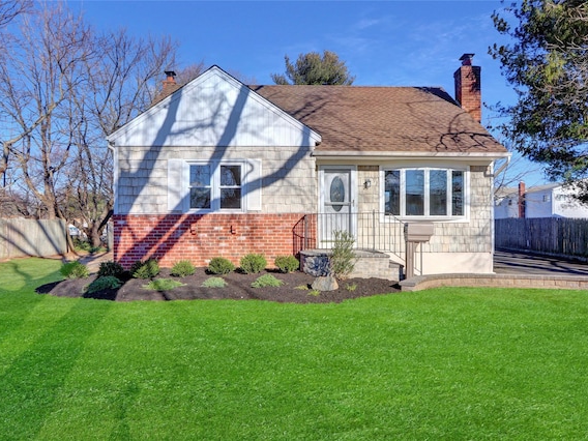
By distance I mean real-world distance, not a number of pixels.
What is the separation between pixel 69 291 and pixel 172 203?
3.23 meters

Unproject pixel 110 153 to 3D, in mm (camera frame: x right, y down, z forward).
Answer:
(-10393, -3783, 26423)

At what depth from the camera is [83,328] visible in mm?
6276

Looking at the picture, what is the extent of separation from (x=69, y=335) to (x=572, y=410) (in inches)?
219

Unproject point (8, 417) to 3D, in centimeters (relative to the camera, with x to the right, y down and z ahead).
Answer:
(-220, 152, 362)

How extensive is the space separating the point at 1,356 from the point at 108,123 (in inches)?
928

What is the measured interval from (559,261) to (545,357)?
13317 millimetres

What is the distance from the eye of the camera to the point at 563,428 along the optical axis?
3.34 m

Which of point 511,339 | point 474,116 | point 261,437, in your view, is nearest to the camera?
point 261,437

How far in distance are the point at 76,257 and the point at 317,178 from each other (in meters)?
15.1

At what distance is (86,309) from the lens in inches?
298

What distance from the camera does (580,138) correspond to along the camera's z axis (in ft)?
35.9

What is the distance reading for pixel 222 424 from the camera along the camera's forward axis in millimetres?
3432

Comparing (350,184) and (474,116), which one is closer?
(350,184)

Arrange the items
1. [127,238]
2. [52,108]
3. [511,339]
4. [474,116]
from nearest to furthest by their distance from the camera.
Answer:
1. [511,339]
2. [127,238]
3. [474,116]
4. [52,108]

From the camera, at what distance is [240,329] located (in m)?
6.11

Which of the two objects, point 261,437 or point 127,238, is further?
point 127,238

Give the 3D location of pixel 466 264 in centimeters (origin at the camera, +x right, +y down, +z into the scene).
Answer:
(443, 113, 1177)

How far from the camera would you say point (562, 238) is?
60.1 feet

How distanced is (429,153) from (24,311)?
9048 millimetres

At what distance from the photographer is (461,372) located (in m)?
4.48

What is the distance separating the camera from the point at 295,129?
11440mm

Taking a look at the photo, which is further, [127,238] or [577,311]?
[127,238]
